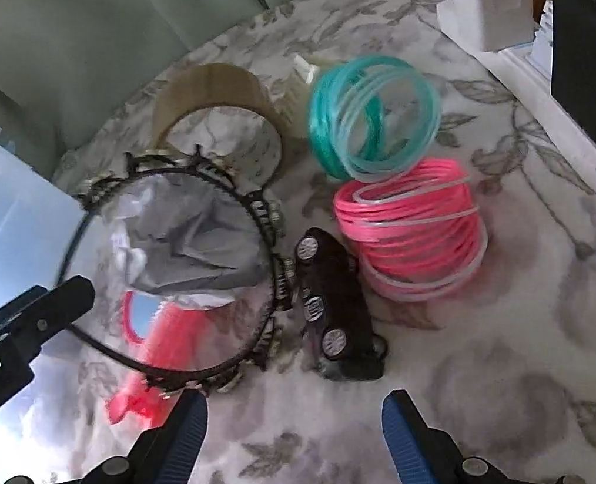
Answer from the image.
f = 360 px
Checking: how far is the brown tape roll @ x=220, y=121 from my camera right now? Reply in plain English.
It's about 31.3 centimetres away.
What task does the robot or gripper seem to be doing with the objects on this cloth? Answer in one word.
Grasping
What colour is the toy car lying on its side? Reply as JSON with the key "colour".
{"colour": "black"}
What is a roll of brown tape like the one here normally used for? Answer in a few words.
Sealing boxes and packages
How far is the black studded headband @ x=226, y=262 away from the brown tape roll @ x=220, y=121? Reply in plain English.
It comes to 19.2 centimetres.
